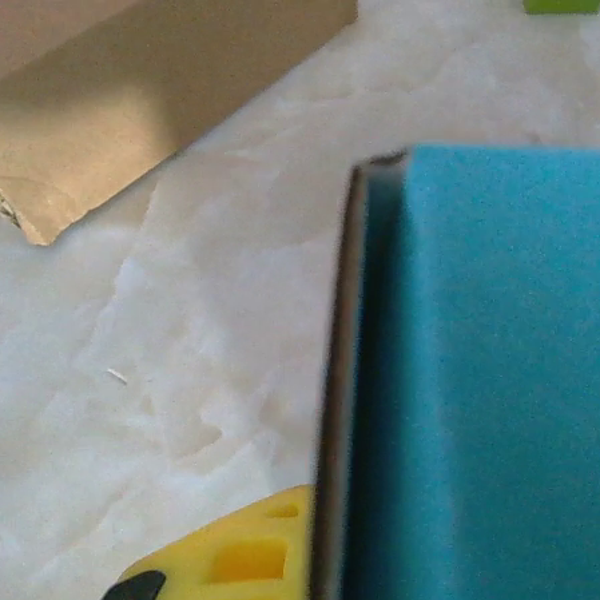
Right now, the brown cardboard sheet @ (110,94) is 13 centimeters from the gripper tips.
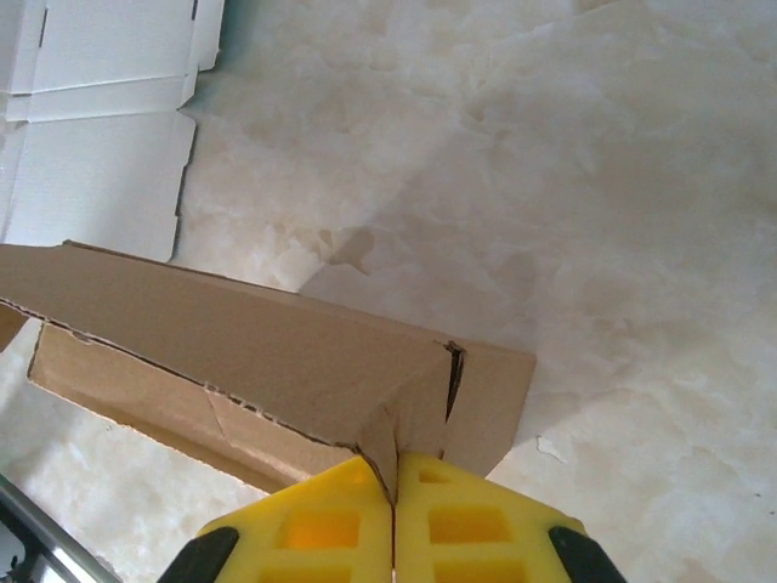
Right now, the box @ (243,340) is 4 centimeters from the gripper tips.
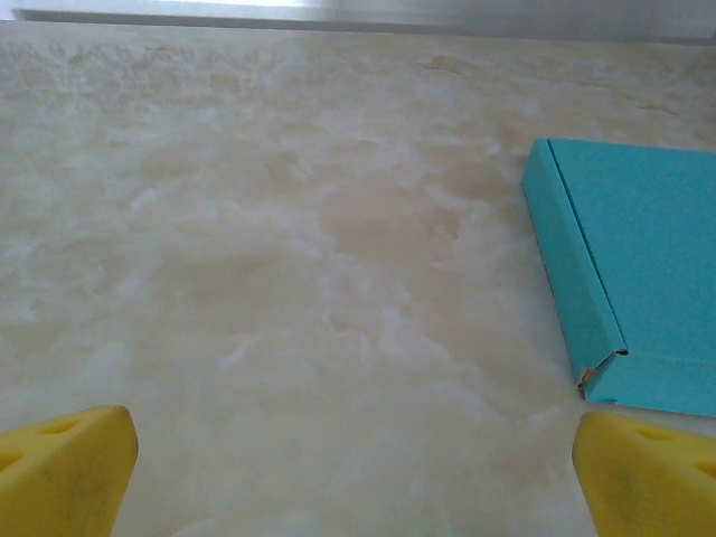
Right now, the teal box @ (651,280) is 14 centimeters from the gripper tips.
